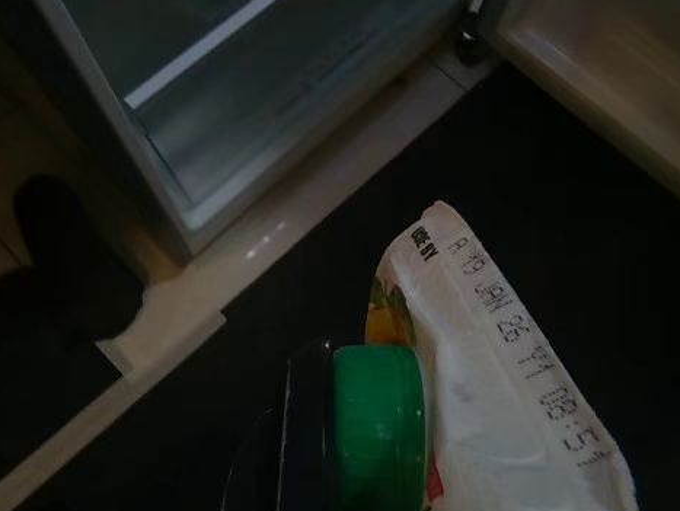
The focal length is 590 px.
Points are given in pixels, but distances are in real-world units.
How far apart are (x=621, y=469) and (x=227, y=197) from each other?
2.005 ft

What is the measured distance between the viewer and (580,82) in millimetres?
721

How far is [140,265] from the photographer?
692mm

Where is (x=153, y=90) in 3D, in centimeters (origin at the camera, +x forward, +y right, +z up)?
(44.7, -14.4, 12.7)

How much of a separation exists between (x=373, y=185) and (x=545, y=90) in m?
0.271

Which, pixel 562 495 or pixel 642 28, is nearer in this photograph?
pixel 562 495

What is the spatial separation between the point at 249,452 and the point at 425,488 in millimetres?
25

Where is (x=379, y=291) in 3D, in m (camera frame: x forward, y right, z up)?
(0.121, 0.008, -0.007)

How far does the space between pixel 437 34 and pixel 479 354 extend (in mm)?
769

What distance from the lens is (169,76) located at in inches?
17.78

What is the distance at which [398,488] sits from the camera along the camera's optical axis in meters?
0.085

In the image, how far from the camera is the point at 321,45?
617mm

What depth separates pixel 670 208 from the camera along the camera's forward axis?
749mm

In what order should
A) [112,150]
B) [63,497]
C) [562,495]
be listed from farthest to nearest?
[63,497] → [112,150] → [562,495]

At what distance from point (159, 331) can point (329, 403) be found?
24.53 inches

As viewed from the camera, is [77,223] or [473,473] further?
[77,223]

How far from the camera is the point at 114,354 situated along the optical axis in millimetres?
662

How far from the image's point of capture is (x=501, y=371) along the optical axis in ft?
0.277

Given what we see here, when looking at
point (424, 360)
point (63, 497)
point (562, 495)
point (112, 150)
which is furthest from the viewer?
point (63, 497)

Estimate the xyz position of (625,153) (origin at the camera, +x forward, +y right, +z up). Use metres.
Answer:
(0.761, 0.364, 0.131)

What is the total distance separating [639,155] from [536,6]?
8.94 inches

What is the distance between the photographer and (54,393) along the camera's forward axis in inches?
25.38

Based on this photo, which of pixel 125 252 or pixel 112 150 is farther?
pixel 125 252
